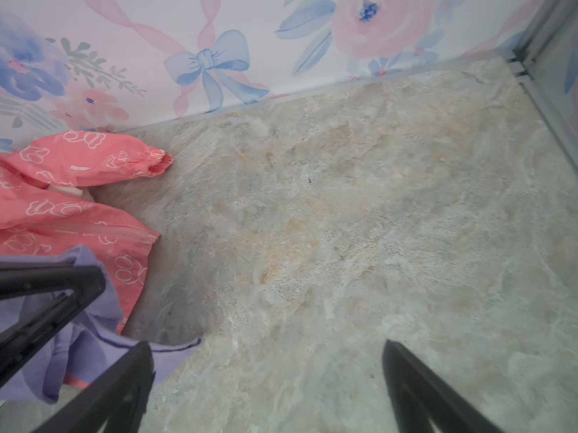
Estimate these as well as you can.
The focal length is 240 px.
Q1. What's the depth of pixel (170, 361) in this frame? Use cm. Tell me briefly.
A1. The range from the camera to pixel (170, 361) is 26 centimeters.

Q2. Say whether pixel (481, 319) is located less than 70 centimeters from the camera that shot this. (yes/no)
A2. yes

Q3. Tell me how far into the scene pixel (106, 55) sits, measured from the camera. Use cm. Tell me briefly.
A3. Looking through the camera, pixel (106, 55) is about 36 centimeters away.

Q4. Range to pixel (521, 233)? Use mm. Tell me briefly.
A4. Relative to the camera, pixel (521, 233) sits at a depth of 298 millimeters.

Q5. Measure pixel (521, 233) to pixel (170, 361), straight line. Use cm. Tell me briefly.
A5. The 3D distance between pixel (521, 233) and pixel (170, 361) comes to 42 centimeters.

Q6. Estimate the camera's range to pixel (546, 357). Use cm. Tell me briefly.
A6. Looking through the camera, pixel (546, 357) is about 25 centimeters away.

